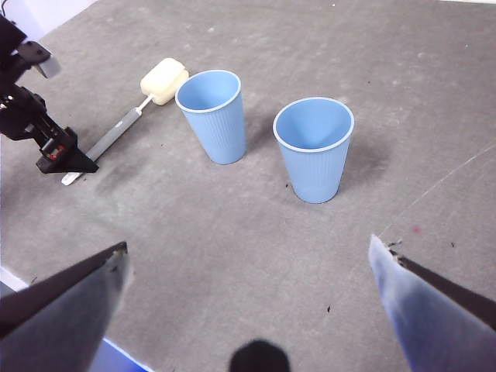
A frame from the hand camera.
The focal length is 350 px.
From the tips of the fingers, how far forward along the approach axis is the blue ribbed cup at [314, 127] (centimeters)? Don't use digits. twenty-nine centimetres
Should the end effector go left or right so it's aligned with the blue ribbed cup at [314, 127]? right
